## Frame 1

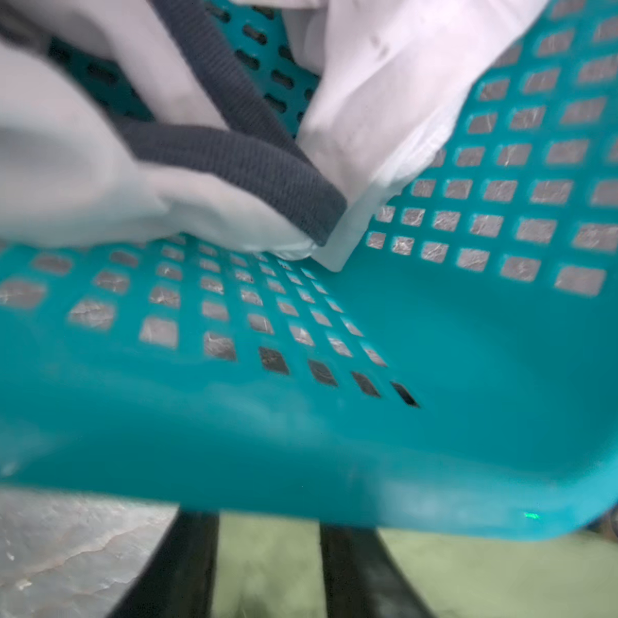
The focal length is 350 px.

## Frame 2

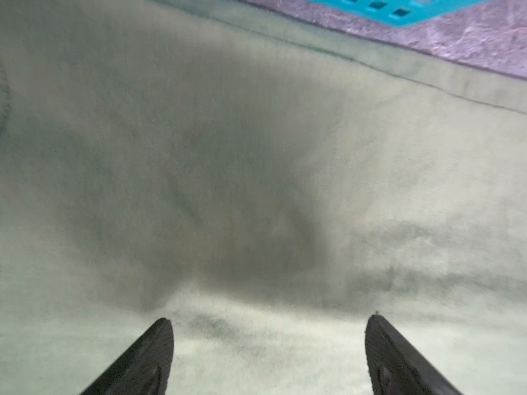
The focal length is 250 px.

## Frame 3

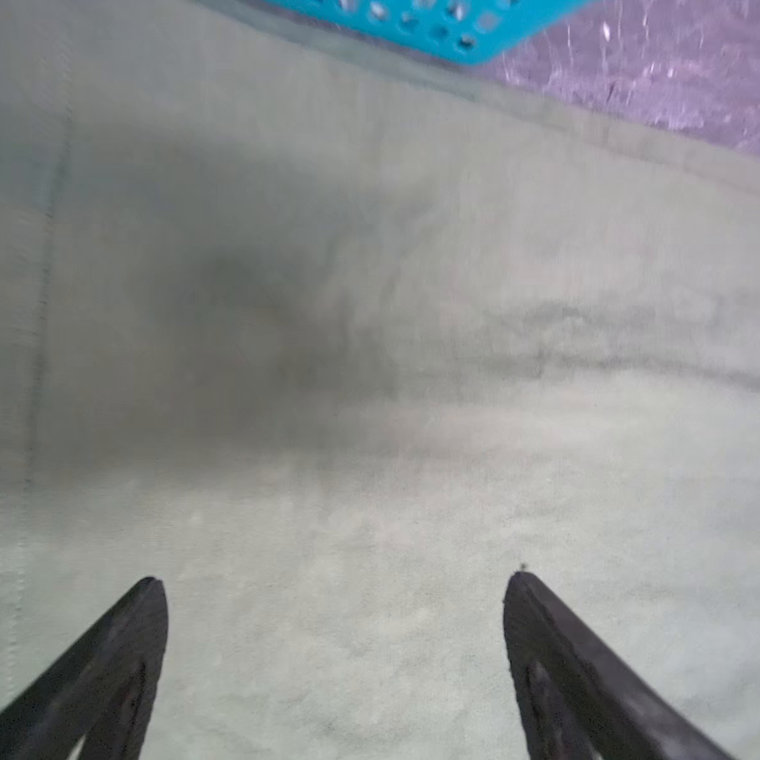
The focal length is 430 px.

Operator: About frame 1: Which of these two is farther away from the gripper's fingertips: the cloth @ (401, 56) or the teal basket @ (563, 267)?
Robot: cloth
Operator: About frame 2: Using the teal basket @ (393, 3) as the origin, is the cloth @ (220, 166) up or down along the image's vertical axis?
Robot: down
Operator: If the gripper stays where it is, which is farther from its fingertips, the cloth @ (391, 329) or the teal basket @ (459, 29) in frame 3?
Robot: teal basket
